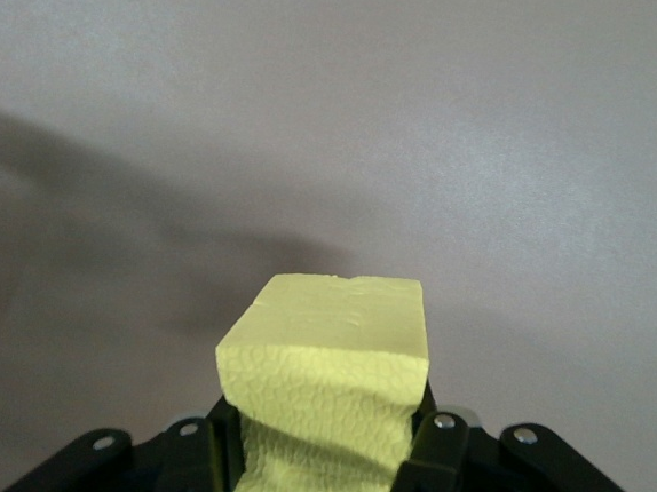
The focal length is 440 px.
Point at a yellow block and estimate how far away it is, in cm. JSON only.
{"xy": [322, 365], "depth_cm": 11.9}
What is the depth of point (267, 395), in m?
0.122
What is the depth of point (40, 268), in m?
0.272
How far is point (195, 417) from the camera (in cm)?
11.6
